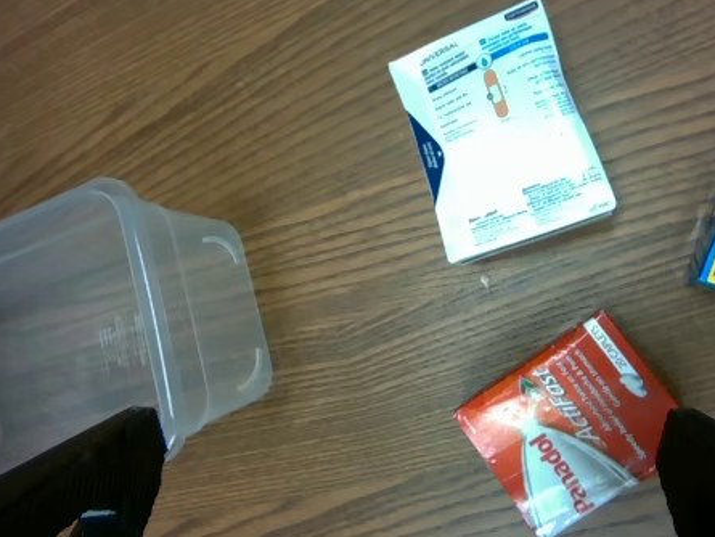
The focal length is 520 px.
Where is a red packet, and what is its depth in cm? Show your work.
Position in the image: (563, 425)
Edge pixels: (500, 480), (651, 374)
Apparent span = sqrt((651 - 500)^2 + (480 - 374)^2) = 184 px
Real span: about 8.4 cm
Depth = focal length * real span / apparent span = 520 * 8.4 / 184 = 23.7 cm
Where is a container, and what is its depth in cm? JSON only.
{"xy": [77, 314], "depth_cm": 36.8}
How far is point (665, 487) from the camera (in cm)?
9.3
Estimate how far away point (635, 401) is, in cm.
22.8
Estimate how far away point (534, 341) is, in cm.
27.2
